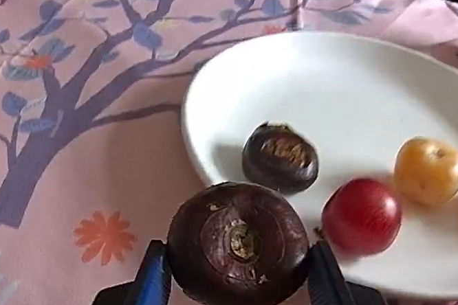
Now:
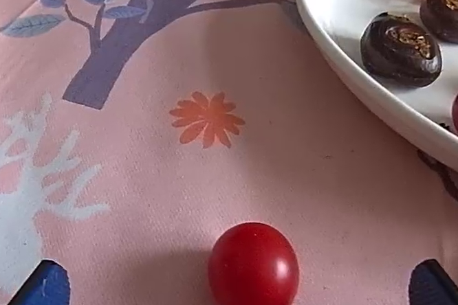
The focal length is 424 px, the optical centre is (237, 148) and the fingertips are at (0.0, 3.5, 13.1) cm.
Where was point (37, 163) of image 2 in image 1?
out of view
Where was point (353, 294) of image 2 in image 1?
out of view
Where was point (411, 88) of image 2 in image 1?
[289, 194]
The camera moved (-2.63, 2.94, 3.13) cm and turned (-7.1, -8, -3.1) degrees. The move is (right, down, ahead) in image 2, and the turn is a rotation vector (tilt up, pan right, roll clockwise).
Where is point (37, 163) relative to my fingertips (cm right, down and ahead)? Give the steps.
Same point in image 1: out of view, so can't triangulate
Depth ≈ 16.6 cm
Right of the camera ≈ -8.5 cm
Down from the camera ≈ 0.6 cm
Offset = (right, down, depth) − fingertips = (-8.5, 0.6, 16.6) − (0.0, 3.5, 13.1) = (-8.5, -2.9, 3.5) cm
Between the fingers? no
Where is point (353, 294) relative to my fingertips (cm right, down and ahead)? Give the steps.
Same point in image 1: out of view, so can't triangulate
Depth ≈ 13.6 cm
Right of the camera ≈ 4.0 cm
Down from the camera ≈ 5.0 cm
Offset = (right, down, depth) − fingertips = (4.0, 5.0, 13.6) − (0.0, 3.5, 13.1) = (4.0, 1.5, 0.5) cm
Between the fingers? maybe
